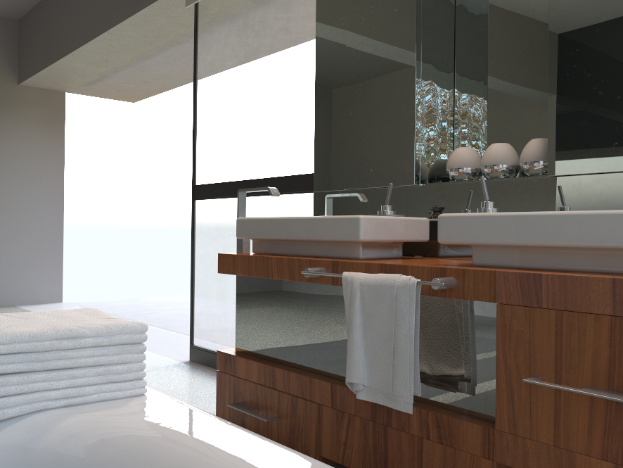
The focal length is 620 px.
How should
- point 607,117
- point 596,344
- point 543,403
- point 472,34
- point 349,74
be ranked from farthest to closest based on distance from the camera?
point 349,74
point 472,34
point 607,117
point 543,403
point 596,344

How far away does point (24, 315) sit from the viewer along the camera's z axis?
47.8 inches

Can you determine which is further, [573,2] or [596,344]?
[573,2]

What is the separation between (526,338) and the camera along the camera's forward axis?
1.50 metres

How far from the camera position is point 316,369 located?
7.14 ft

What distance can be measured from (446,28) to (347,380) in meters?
1.48

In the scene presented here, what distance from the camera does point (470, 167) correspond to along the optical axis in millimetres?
2243

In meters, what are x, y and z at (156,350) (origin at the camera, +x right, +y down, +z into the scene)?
(-1.04, 0.78, 4.22)

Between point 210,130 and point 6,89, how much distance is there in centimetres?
220

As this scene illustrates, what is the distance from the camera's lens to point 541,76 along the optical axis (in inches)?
86.9

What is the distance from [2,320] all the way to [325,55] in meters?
2.00

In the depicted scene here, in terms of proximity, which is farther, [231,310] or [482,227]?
[231,310]

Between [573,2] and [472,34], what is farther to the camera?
[472,34]

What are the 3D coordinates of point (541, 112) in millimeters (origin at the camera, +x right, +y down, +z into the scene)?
(825, -436, 2206)

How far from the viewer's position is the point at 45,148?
22.4 feet

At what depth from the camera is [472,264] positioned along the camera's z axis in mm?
1825

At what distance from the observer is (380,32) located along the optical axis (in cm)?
250

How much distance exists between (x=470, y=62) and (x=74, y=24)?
4056 mm

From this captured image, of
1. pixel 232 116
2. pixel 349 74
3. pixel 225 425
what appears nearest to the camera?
pixel 225 425

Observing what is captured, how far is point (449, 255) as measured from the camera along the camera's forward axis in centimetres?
225

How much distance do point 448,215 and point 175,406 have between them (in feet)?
3.26

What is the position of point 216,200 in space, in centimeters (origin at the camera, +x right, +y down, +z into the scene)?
(-94, -33, 619)

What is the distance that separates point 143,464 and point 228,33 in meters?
9.17
